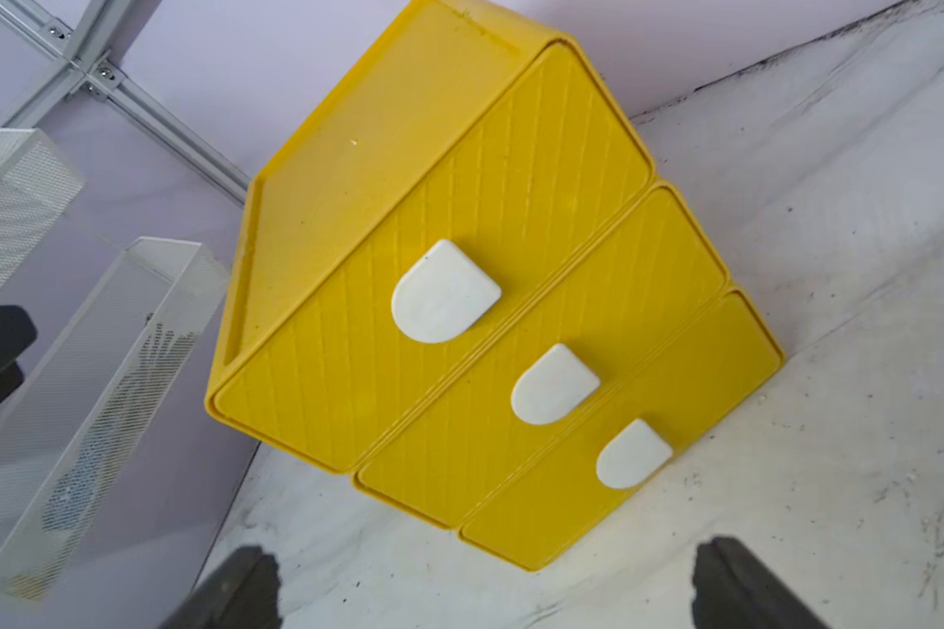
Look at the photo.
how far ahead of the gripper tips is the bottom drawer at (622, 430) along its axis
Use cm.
15.5 cm
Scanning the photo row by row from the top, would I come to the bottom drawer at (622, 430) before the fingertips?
yes
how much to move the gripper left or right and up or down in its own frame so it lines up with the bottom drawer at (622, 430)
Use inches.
right by 2.8 in; down by 4.5 in
